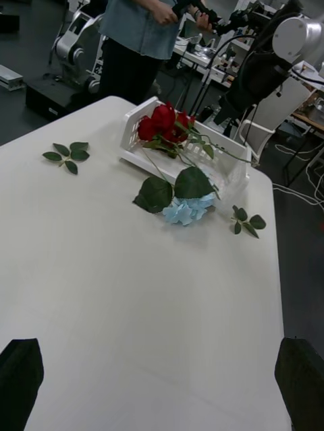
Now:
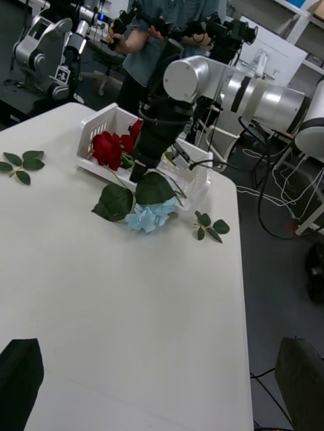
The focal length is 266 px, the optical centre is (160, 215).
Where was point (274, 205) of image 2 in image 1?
[307, 204]
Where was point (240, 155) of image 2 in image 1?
[273, 151]
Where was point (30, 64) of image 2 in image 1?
[69, 59]
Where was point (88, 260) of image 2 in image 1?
[132, 247]
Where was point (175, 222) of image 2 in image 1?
[212, 216]
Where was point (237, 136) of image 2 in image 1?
[273, 131]
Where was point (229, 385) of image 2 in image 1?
[266, 376]
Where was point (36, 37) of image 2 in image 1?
[76, 32]
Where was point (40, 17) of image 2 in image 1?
[80, 13]
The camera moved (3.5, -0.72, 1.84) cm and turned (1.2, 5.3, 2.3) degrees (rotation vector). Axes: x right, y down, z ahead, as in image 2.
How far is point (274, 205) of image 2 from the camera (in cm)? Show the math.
Same point in image 1: (307, 204)
Lens distortion: small
Without the rotation = (307, 204) rotated by (-1.2, -5.3, -2.3) degrees = (276, 205)
Parallax in x = 276 − 274 = 2 px, too small to triangulate
Depth by eye ≈ 295.7 cm
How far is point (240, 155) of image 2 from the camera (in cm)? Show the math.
Same point in image 1: (273, 151)
Lens distortion: small
Without the rotation = (273, 151) rotated by (-1.2, -5.3, -2.3) degrees = (242, 155)
Parallax in x = 242 − 240 = 2 px, too small to triangulate
Depth by eye ≈ 377.6 cm
